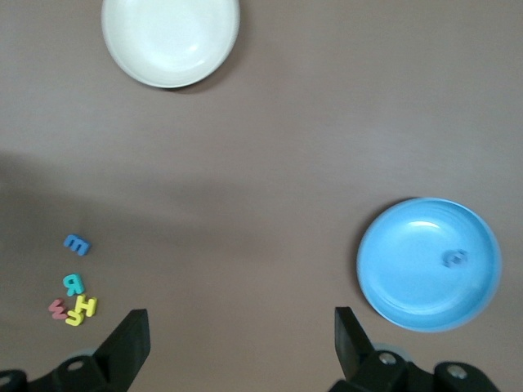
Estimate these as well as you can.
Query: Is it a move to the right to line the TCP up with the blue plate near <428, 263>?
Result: Yes
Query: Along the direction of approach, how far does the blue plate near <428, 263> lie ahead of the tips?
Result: About 29.7 cm
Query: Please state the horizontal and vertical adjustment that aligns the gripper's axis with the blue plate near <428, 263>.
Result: Right by 26.1 cm and down by 7.4 cm
